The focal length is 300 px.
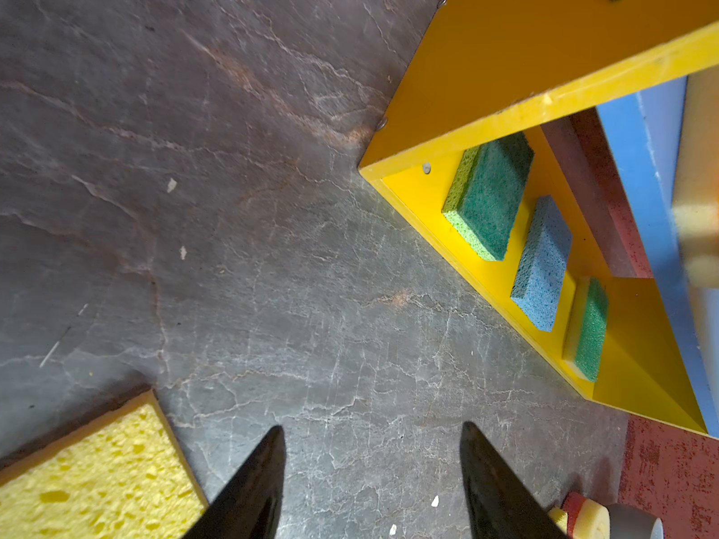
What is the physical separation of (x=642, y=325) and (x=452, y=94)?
1.648ft

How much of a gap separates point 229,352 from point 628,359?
0.551 meters

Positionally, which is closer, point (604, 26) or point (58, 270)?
point (604, 26)

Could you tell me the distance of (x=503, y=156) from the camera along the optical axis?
0.255 meters

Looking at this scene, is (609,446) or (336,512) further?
(609,446)

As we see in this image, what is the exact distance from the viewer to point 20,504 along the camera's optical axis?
0.356 feet

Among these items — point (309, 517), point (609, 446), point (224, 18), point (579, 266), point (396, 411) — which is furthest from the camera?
point (609, 446)

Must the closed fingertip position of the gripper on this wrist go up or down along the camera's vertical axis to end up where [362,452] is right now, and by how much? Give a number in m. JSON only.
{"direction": "down", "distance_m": 0.068}

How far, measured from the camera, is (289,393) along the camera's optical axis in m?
0.179

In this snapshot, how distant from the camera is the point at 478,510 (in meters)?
0.080

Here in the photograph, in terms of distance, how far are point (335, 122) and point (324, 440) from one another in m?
0.189

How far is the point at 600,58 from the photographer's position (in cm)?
9.5

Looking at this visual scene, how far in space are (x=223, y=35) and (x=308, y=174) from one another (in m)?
0.074

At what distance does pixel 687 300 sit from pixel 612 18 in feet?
0.506

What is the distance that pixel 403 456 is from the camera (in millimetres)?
233

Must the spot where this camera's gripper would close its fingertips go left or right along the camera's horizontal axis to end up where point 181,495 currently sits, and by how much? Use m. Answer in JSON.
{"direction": "left", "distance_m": 0.081}

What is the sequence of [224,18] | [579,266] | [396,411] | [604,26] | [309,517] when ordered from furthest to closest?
[579,266]
[396,411]
[309,517]
[224,18]
[604,26]

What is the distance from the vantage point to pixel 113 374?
13.4 centimetres

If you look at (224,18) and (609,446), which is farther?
(609,446)

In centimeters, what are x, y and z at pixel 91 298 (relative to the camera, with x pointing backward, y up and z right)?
(-12.9, -1.1, -10.9)

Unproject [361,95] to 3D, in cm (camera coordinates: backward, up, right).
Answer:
(-20.6, 11.1, 0.2)

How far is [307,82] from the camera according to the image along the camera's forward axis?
18.2 cm

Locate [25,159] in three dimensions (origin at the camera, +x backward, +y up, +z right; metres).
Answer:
(-0.118, 0.038, -0.123)

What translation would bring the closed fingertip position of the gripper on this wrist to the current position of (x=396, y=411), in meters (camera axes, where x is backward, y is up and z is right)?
(-0.133, -0.049, 0.025)

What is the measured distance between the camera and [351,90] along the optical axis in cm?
20.1

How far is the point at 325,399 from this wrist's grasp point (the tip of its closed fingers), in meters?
0.104

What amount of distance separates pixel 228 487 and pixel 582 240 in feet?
1.631
